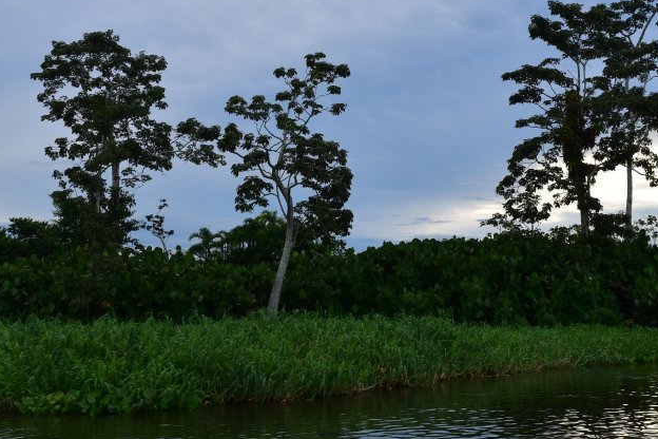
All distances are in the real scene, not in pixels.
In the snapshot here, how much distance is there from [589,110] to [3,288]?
71.0 ft

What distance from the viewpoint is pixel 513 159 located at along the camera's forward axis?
111 feet

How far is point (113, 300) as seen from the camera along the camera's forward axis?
25.5 meters

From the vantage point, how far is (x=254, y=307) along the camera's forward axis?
2696cm

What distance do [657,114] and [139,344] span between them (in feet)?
85.9

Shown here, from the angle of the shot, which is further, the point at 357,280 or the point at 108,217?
the point at 108,217

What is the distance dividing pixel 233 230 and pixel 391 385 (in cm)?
2287

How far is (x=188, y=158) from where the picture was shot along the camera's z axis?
2893 cm

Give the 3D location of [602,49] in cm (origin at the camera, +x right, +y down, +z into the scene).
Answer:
(1147, -713, 3579)

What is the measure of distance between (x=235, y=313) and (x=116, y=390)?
43.9 feet

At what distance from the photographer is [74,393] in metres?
12.9

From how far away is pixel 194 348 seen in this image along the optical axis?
14.6 meters

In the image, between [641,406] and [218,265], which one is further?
[218,265]

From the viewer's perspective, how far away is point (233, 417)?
41.0ft

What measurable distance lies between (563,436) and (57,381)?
24.7 ft

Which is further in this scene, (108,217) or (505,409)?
(108,217)

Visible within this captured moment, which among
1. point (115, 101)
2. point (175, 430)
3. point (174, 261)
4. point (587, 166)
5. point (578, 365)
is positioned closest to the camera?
point (175, 430)

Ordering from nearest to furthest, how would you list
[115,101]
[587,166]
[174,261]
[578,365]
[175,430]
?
[175,430] → [578,365] → [174,261] → [587,166] → [115,101]

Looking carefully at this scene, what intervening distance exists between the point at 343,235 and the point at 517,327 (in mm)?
8037

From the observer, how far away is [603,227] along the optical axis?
32.8 m

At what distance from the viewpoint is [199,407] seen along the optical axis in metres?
13.4

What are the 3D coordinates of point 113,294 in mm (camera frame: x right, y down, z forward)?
(-6159, 2144, 25382)

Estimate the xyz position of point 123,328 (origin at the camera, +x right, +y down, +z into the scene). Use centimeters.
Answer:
(-371, 197, 1608)
